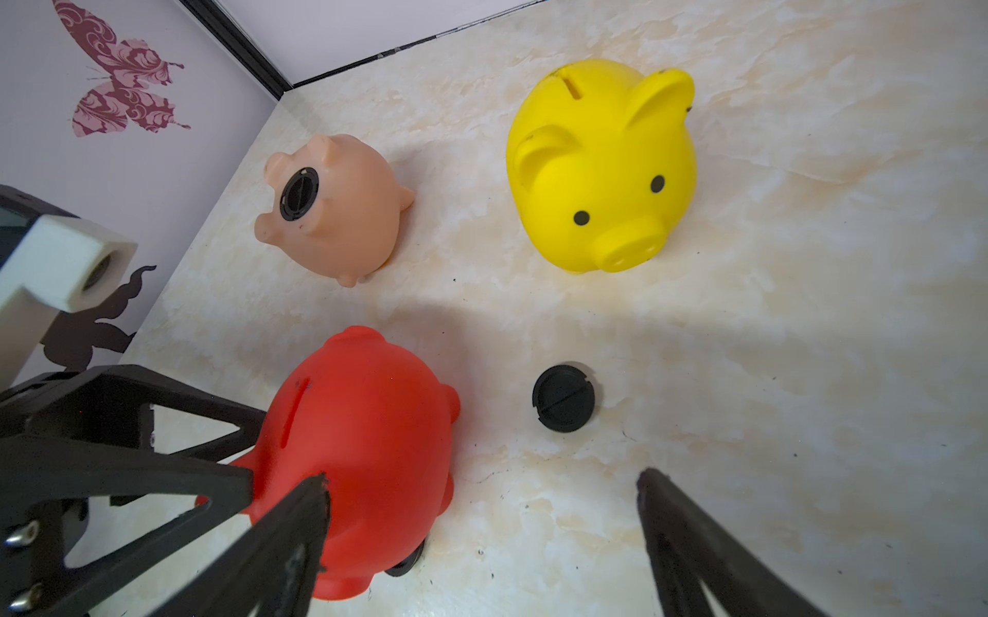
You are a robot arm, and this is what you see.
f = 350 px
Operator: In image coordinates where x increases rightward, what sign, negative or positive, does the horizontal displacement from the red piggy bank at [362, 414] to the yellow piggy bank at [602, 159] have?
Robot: positive
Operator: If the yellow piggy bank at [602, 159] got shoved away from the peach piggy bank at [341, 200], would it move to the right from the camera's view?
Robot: yes
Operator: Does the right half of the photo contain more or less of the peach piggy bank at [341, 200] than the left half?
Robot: less
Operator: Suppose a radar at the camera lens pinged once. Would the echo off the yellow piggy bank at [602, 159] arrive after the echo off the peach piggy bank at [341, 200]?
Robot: no
